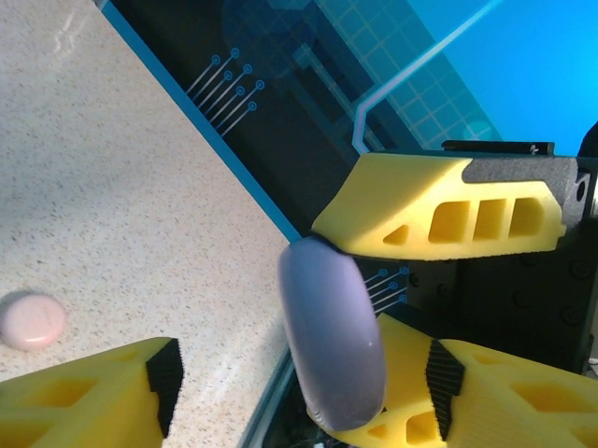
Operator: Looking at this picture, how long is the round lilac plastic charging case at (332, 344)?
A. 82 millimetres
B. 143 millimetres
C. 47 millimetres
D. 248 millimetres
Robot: C. 47 millimetres
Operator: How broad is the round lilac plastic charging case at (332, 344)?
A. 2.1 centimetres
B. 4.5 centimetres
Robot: A. 2.1 centimetres
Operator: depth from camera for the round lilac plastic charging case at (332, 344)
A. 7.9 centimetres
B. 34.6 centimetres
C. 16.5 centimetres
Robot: A. 7.9 centimetres
